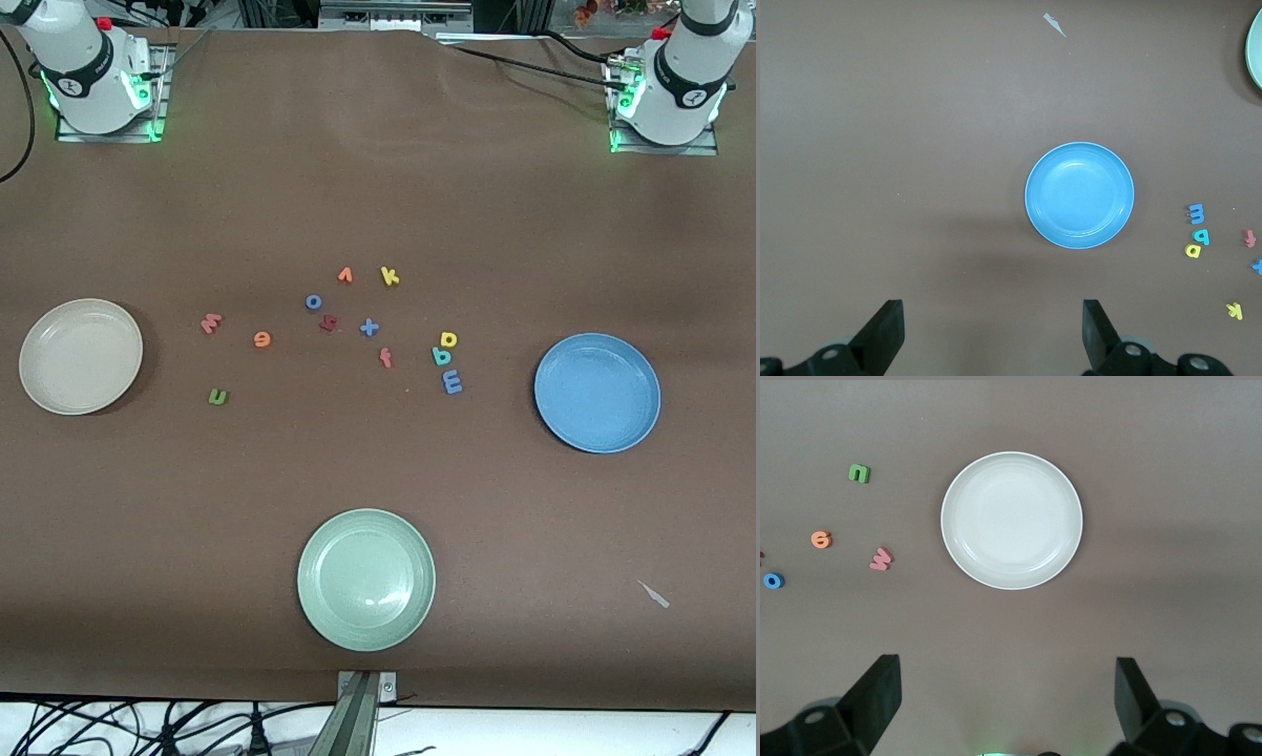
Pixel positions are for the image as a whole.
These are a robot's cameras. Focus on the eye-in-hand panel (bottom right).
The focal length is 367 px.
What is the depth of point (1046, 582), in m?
0.559
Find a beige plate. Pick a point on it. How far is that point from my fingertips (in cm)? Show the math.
Where the fingertips would meet: at (1011, 665), depth ≈ 16.4 cm
Beige plate: at (1011, 521), depth ≈ 53.3 cm
Forward = object depth - fingertip depth = 53.3 - 16.4 = 36.9 cm
Right of the fingertips ≈ -2.5 cm
Down from the fingertips ≈ -7.6 cm
Total distance = √(forward² + right² + down²) = √(36.9² + (-2.5)² + (-7.6)²) = 37.8 cm
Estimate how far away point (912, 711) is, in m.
0.622
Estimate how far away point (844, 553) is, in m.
0.549
